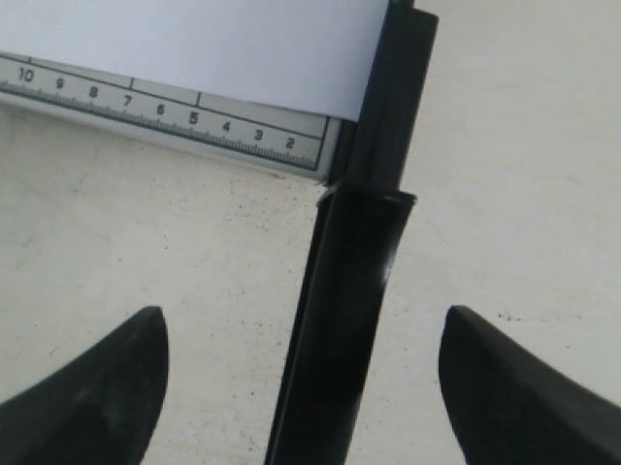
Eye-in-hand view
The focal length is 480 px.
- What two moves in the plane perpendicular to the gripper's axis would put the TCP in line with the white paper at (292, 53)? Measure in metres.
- It's 0.004m left and 0.066m up.
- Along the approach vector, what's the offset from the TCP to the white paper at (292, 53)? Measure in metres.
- Still 0.051m.
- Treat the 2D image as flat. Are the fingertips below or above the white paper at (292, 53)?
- The fingertips appear below the white paper at (292, 53) in the 2D image.
